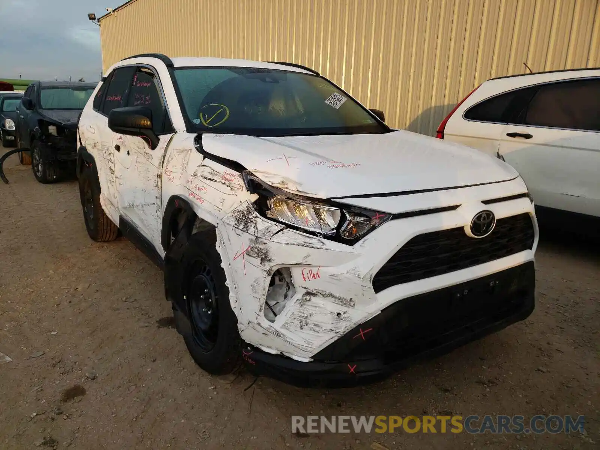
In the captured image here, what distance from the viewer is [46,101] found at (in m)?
8.48

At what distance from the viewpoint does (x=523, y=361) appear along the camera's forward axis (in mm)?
2779

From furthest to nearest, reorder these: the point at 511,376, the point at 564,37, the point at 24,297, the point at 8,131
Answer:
1. the point at 8,131
2. the point at 564,37
3. the point at 24,297
4. the point at 511,376

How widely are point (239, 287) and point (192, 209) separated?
578mm

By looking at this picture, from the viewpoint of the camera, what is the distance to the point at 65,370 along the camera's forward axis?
2689 millimetres

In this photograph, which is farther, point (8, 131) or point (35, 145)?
point (8, 131)

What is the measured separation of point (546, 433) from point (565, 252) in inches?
119

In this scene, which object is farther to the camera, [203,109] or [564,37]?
[564,37]

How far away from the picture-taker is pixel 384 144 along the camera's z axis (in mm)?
2766

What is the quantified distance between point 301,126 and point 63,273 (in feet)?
8.48

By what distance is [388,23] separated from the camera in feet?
26.1

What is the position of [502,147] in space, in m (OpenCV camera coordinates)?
(2.13, -0.82, 4.88)

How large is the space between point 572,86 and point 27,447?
5105 mm

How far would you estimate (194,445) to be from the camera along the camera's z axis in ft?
6.98

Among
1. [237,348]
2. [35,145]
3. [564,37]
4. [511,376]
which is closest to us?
[237,348]

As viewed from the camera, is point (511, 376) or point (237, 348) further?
point (511, 376)

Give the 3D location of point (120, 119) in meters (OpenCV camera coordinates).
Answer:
(-1.13, -0.66, 2.92)

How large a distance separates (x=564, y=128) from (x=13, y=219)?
20.8 ft

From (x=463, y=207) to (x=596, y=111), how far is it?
3.10m

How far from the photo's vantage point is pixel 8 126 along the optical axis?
12422 millimetres

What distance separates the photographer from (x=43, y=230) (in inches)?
211

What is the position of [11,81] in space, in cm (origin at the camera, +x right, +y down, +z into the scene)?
(-2568, -1278, 4128)

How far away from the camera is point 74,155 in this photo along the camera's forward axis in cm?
768
